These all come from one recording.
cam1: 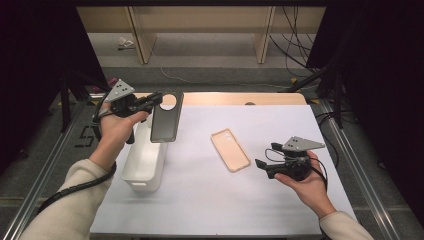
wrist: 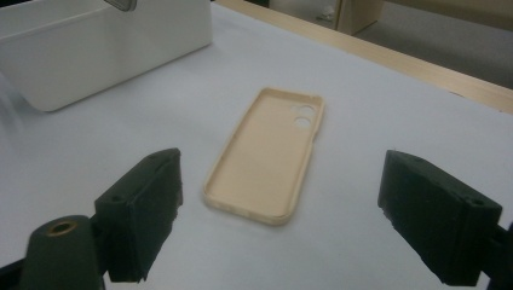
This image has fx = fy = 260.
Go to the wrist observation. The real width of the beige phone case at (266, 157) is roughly 8.6 cm.
